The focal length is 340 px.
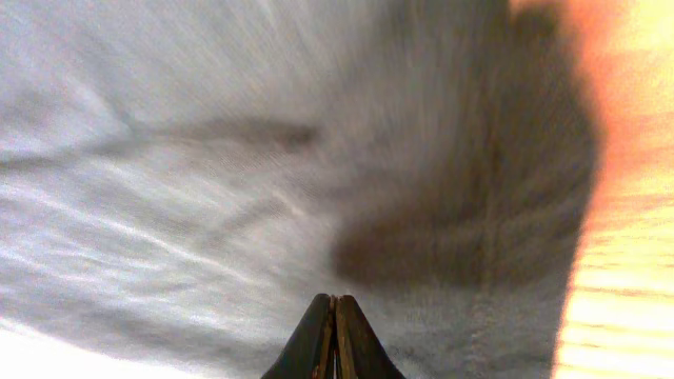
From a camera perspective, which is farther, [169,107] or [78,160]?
[78,160]

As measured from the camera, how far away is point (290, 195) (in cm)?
10.1

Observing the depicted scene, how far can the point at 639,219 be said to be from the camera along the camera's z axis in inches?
2.95

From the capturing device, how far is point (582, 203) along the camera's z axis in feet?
0.25

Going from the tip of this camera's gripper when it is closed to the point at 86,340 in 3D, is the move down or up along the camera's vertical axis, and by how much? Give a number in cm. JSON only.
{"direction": "down", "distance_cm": 4.5}

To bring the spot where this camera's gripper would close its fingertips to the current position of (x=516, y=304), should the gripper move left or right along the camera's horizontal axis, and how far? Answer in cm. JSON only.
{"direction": "right", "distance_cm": 5.0}

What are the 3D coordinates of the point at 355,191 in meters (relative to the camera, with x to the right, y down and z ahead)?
(0.006, 0.001, 0.094)

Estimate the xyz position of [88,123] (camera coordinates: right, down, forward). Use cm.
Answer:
(-8.3, -2.2, 11.4)

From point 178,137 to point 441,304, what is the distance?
9.4 cm

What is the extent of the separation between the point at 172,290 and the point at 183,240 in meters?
0.03

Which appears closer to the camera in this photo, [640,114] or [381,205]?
[640,114]

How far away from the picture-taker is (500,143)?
7.7cm

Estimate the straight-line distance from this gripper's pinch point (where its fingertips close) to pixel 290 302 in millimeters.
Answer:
29

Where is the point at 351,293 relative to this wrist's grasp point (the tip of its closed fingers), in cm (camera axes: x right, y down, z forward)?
(0.6, -0.1, 1.4)

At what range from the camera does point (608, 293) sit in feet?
0.28

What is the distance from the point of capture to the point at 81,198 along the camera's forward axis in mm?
131

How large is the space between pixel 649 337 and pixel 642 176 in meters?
0.04

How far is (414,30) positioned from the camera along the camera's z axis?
7.3 cm

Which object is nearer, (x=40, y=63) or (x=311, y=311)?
(x=311, y=311)

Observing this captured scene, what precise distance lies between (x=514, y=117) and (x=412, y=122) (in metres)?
0.02

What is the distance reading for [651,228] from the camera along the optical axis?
0.246ft

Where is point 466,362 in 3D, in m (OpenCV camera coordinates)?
(0.041, 0.055, 0.106)

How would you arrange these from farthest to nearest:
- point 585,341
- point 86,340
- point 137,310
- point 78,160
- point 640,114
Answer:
1. point 86,340
2. point 137,310
3. point 78,160
4. point 585,341
5. point 640,114

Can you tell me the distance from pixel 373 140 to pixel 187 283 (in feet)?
0.31

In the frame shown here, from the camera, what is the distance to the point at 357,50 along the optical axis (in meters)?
0.08

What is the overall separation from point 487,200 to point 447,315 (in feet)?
0.13

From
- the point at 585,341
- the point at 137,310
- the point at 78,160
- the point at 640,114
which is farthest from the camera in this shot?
the point at 137,310
